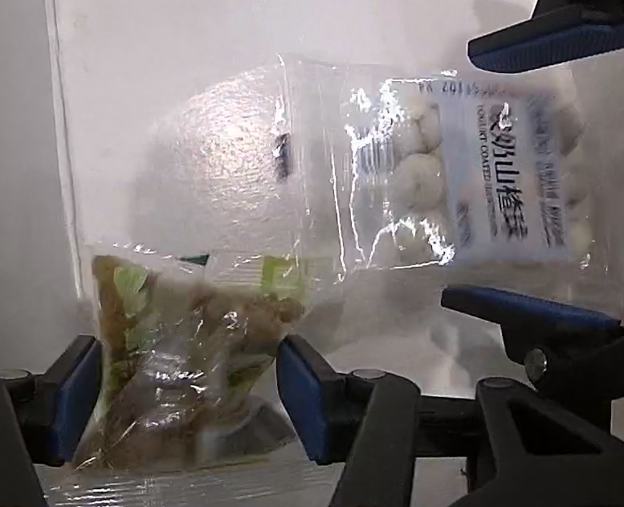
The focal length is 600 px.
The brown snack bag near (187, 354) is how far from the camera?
14.0 cm

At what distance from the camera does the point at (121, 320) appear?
13.8 cm

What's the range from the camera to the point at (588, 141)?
20.3 cm

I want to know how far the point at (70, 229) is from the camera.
21.1 cm

